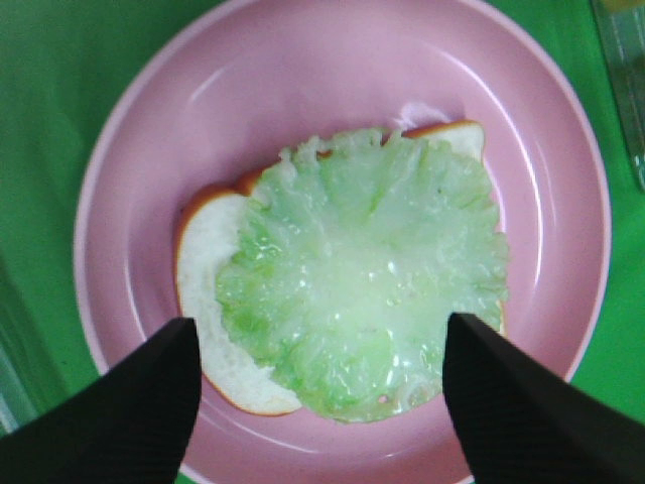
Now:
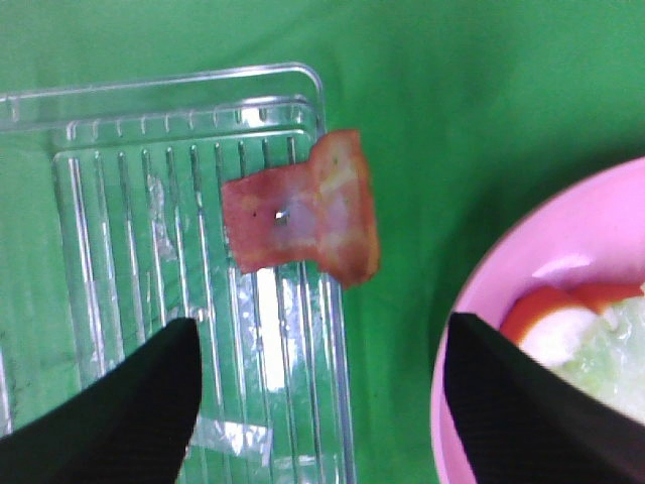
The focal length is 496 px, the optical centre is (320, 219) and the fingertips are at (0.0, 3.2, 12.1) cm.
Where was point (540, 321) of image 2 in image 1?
[191, 220]
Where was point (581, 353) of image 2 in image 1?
[242, 241]
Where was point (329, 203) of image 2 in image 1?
out of view
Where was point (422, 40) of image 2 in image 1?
out of view
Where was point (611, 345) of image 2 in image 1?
[267, 223]
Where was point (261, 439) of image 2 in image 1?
out of view
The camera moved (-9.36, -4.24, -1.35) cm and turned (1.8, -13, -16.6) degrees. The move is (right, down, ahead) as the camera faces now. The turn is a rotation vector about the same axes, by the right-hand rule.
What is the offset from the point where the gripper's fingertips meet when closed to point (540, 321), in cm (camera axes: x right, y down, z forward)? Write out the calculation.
Match in image 1: (191, 220)
Lens distortion: small
Corrected for the turn = (191, 220) rotated by (-1.8, 13, 16.6) degrees = (308, 215)
Parallax in x = 308 - 540 = -232 px
Pixels from centre = 308 - 320 = -12 px
Depth = (focal length × move right - pixels from centre × move ahead) / parallax = (496 × (-9.36) - (-12) × (-1.35)) / (-232) = (-4642.56 - 16.2) / (-232) = -4658.76 / (-232) = 20.1 cm
Right of the camera = (x - centre x) × depth / focal length = (540 - 320) × 20.1 / 496 = 8.9 cm
Down from the camera = (y - centre y) × depth / focal length = (321 - 219) × 20.1 / 496 = 4.1 cm
Offset = (right, down, depth) - fingertips = (8.9, 4.1, 20.1) - (0.0, 3.2, 12.1) = (8.9, 0.9, 8.0) cm
Between the fingers? no
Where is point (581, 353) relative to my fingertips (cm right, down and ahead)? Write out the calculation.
Match in image 1: (242, 241)
Lens distortion: small
Corrected for the turn = (242, 241) rotated by (-1.8, 13, 16.6) degrees = (348, 249)
Parallax in x = 348 - 581 = -233 px
Pixels from centre = 348 - 320 = 28 px
Depth = (focal length × move right - pixels from centre × move ahead) / parallax = (496 × (-9.36) - 28 × (-1.35)) / (-233) = (-4642.56 - (-37.8)) / (-233) = -4604.76 / (-233) = 19.8 cm
Right of the camera ≈ 10.3 cm
Down from the camera ≈ 5.2 cm
Offset = (right, down, depth) - fingertips = (10.3, 5.2, 19.8) - (0.0, 3.2, 12.1) = (10.3, 2.0, 7.7) cm
Between the fingers? no
